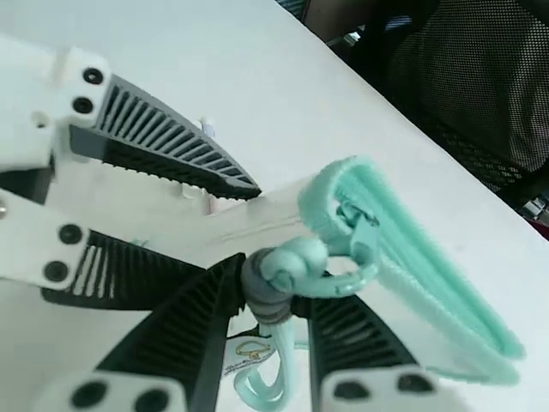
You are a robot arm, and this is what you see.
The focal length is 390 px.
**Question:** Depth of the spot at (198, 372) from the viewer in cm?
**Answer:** 8.5

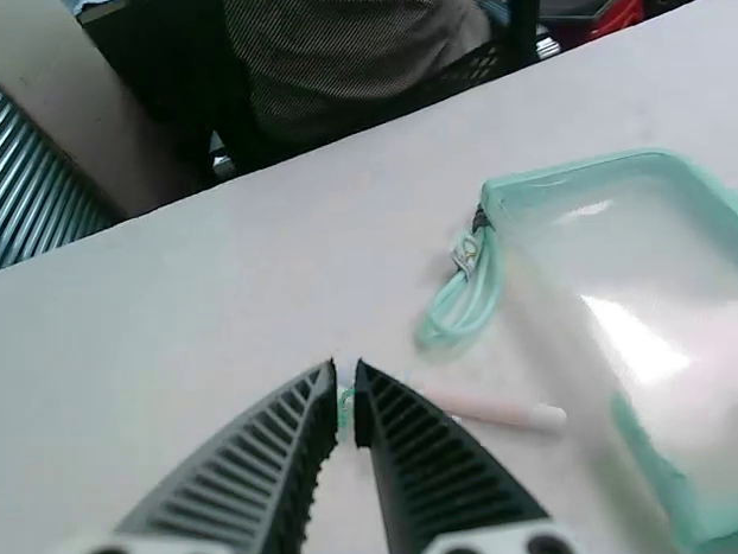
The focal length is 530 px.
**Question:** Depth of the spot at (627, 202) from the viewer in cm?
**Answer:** 34.0

